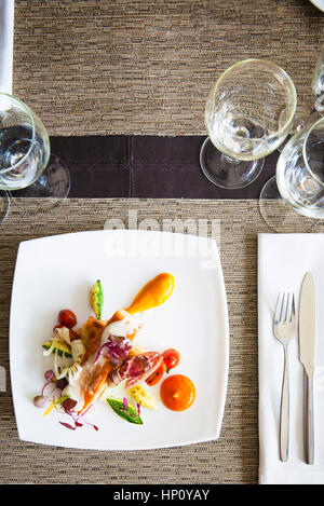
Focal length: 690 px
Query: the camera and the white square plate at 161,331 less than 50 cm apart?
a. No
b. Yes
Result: a
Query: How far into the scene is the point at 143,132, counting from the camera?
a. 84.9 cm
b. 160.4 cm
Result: a
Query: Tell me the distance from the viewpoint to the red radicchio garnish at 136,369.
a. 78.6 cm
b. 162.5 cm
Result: a
